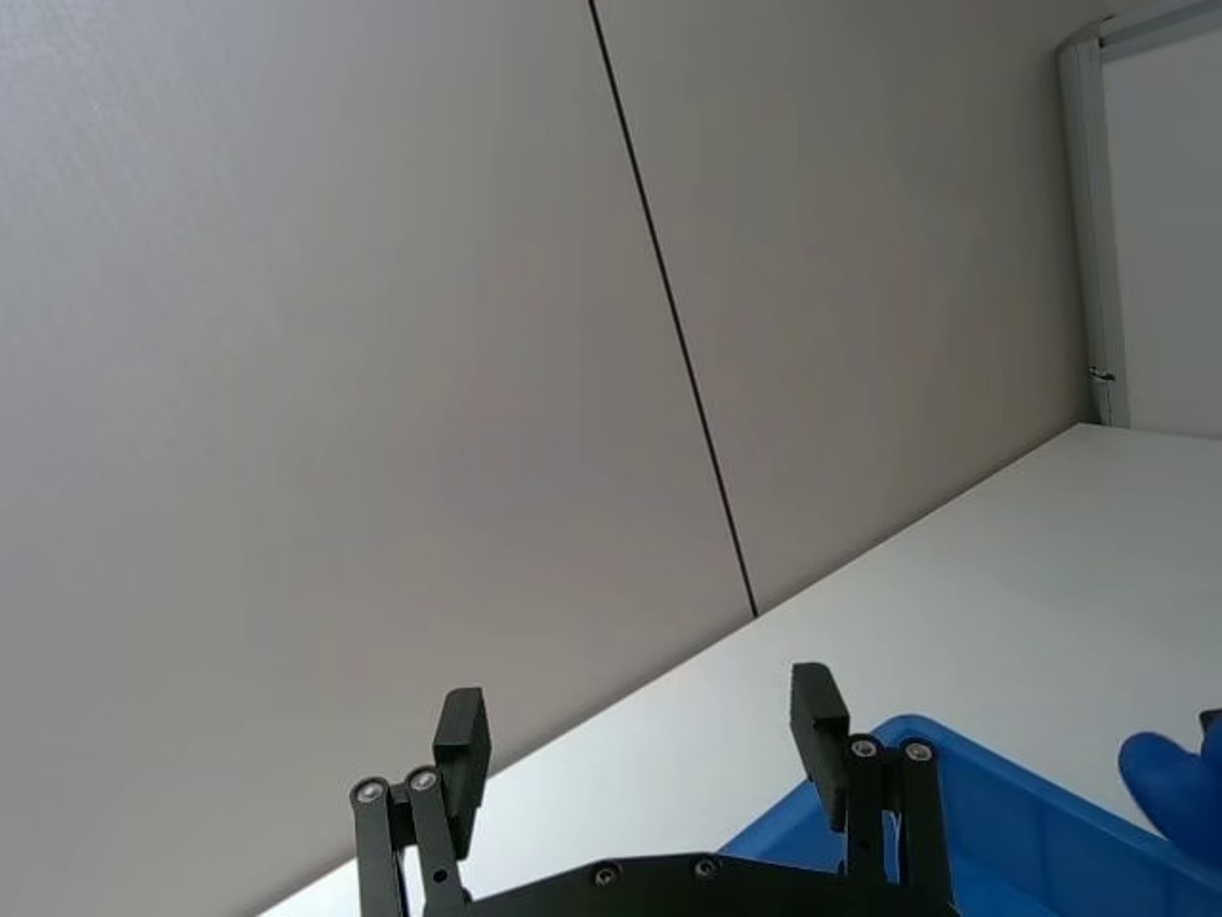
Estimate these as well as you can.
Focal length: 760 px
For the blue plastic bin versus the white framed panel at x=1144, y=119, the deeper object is the white framed panel.
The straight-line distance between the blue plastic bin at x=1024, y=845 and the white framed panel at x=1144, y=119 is 576 millimetres.
